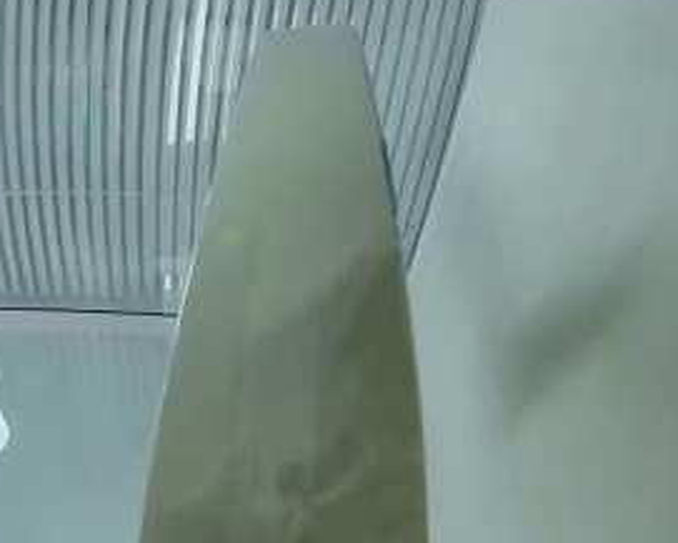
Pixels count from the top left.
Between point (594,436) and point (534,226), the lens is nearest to point (594,436).
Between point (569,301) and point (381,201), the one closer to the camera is point (381,201).
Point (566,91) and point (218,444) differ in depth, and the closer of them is point (218,444).
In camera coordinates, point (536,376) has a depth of 28.5 centimeters.
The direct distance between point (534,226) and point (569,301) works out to 7.5 centimeters.
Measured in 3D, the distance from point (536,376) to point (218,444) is 28.2 centimeters.
